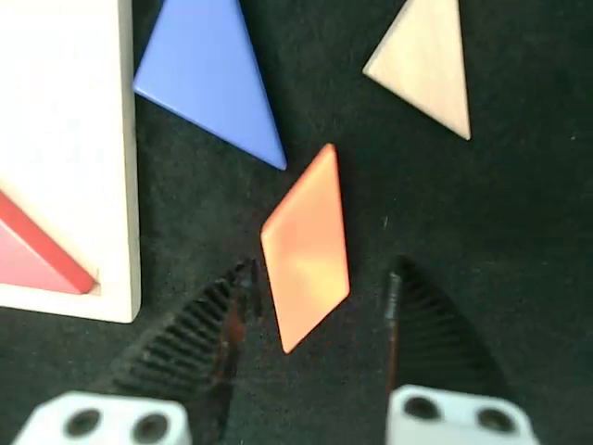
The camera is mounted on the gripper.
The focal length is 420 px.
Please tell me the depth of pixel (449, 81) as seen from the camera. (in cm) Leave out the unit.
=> 11.1
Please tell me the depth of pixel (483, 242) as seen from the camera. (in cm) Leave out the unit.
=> 14.1
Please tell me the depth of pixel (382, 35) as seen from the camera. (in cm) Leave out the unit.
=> 11.6
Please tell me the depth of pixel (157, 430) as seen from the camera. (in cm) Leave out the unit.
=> 7.4
